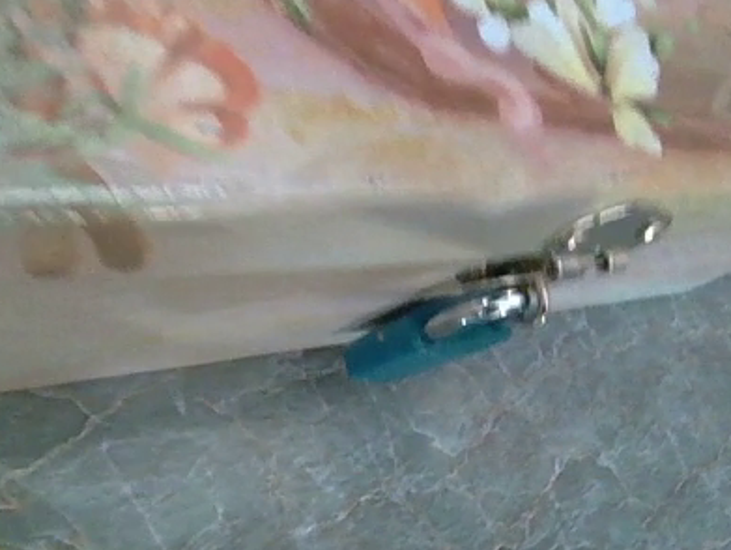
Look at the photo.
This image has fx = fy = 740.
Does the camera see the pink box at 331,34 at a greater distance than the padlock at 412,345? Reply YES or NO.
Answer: NO
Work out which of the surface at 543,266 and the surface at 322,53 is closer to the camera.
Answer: the surface at 322,53
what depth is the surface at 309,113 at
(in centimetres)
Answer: about 8.1 centimetres
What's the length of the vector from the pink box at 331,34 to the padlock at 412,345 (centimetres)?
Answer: about 6.8 centimetres
